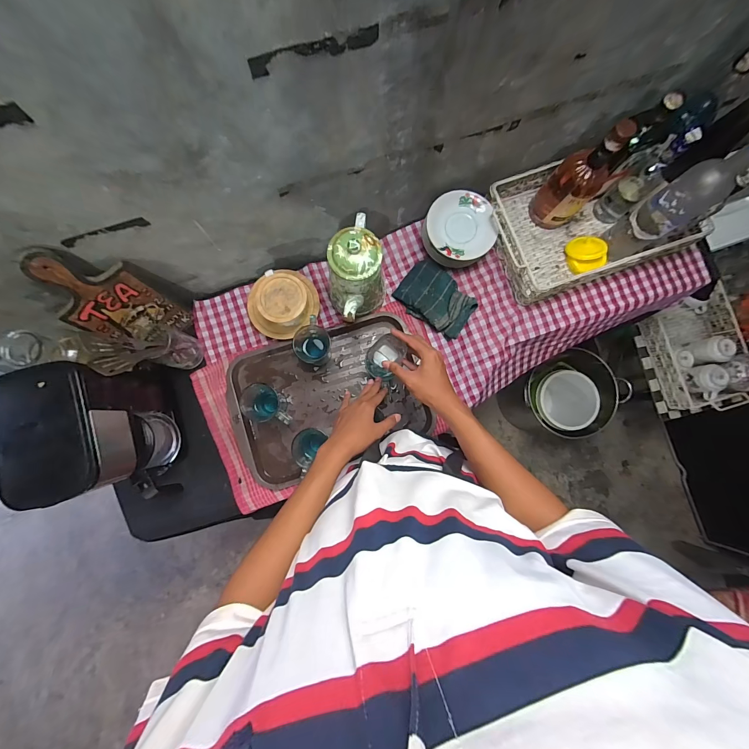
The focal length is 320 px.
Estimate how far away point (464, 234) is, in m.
0.665
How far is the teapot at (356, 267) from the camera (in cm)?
64.1
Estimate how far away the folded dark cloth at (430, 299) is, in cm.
73.6
